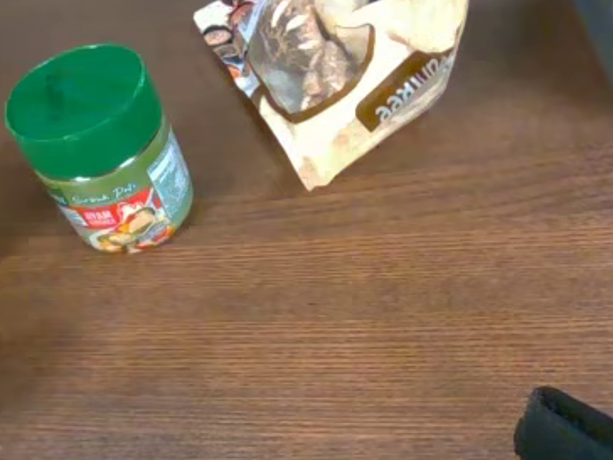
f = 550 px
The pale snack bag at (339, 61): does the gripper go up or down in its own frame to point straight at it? up
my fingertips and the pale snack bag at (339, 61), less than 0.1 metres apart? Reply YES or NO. NO
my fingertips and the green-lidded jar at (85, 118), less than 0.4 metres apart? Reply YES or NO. YES
